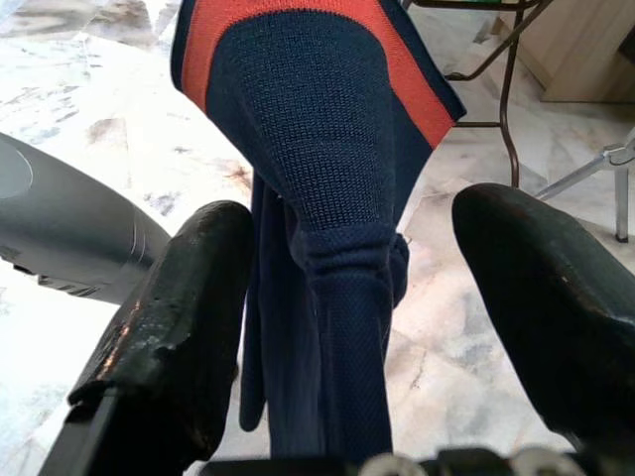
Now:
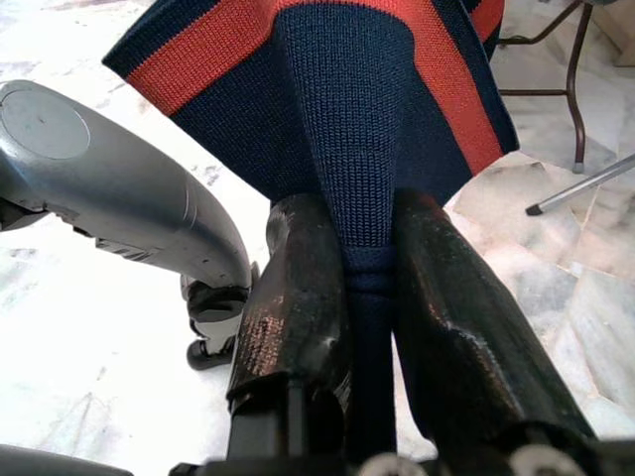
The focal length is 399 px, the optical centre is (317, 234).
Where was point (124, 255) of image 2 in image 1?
[69, 291]
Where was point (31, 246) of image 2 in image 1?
out of view
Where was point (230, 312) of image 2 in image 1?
hidden
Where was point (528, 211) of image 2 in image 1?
hidden
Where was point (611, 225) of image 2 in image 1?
hidden
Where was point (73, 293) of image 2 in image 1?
[15, 331]
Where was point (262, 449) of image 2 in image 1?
on the gripper
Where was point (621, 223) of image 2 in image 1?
hidden
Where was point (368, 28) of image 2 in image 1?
moved
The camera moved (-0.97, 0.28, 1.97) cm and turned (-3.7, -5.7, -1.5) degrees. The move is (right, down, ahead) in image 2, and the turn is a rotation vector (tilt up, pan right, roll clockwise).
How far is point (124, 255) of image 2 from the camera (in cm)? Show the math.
Same point in image 1: (69, 291)
Lens distortion: small
Without the rotation = (69, 291) rotated by (3.7, 5.7, 1.5) degrees = (121, 257)
Disparity in x = 121 - 124 = -3 px, too small to triangulate
Depth ≈ 33.9 cm
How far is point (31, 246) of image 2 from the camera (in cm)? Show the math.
Same point in image 1: out of view, so can't triangulate
Depth ≈ 93.2 cm
